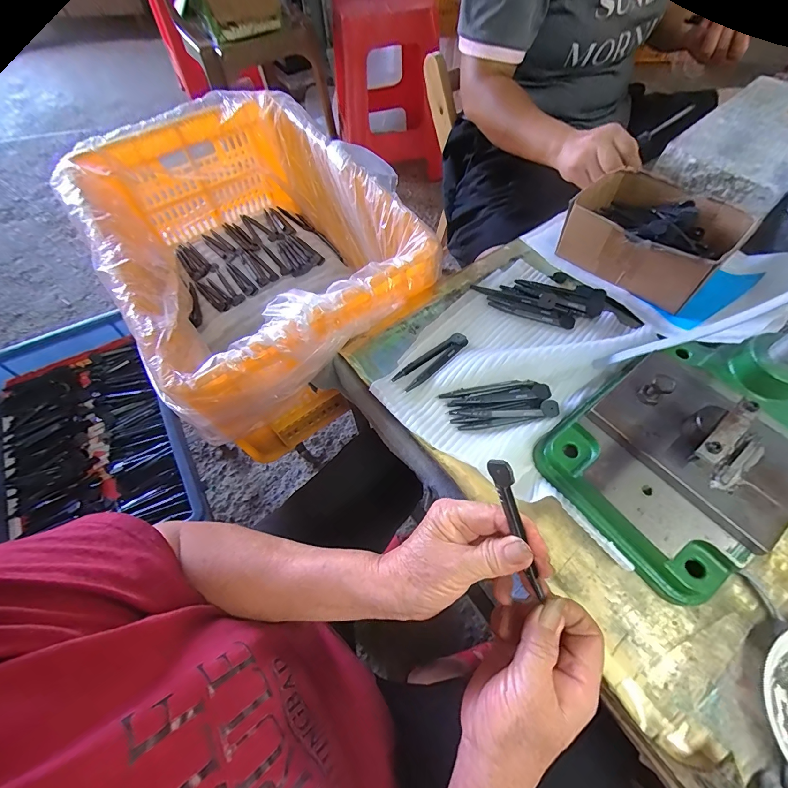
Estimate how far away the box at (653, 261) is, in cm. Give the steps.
Edge pixels: (575, 196), (718, 267)
Physical size ≈ 18.9 cm
Size in the image = √((718 − 575)² + (267 − 196)²) = 160 px
Focal length ≈ 370 px
Depth = focal length × physical size / size in the image = 370 × 18.9 / 160 = 43.7 cm
